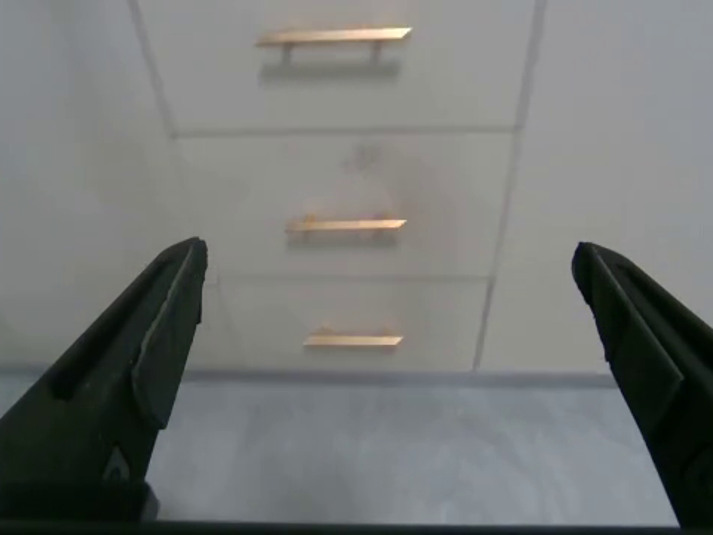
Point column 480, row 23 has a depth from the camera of 490 millimeters.
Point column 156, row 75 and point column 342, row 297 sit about 397 millimeters from each other.
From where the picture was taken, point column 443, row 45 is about 505 millimeters away.
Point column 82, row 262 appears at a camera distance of 746 millimeters.
